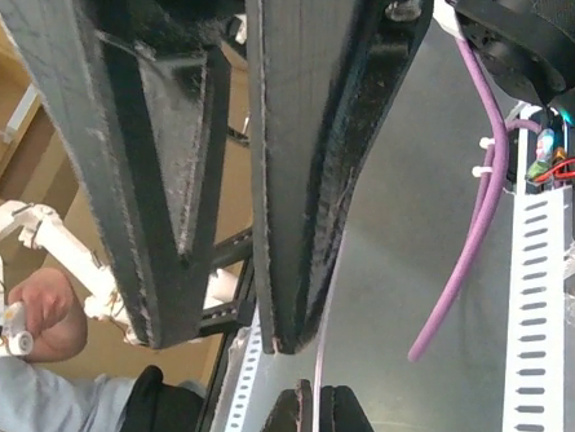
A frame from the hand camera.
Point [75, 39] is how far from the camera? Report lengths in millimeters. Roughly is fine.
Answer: 69 mm
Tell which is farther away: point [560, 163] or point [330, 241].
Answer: point [560, 163]
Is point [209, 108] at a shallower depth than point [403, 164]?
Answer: yes
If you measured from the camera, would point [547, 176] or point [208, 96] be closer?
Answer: point [208, 96]
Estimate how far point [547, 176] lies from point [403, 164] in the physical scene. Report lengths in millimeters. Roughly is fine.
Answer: 192 mm
